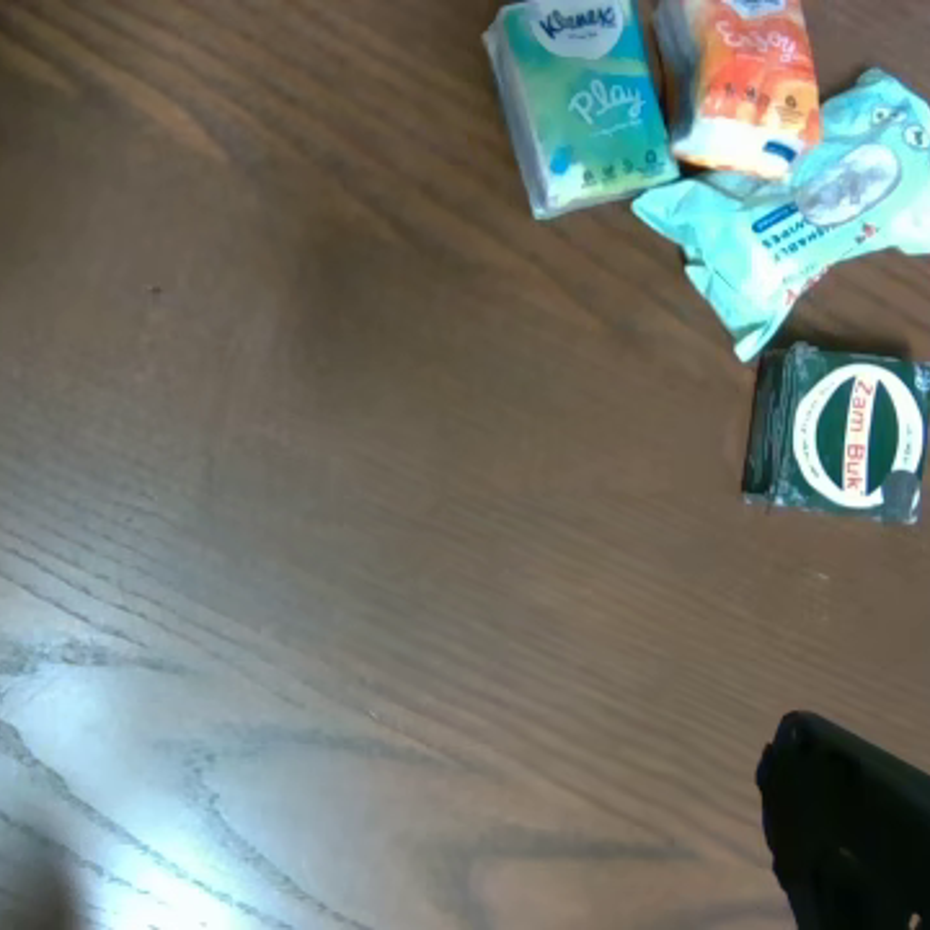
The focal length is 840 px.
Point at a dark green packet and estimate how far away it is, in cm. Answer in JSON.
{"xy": [840, 409], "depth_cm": 32.2}
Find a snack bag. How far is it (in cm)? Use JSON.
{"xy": [737, 50], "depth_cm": 28.9}
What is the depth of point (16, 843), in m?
0.31
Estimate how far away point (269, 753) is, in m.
0.32
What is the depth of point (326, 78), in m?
0.32
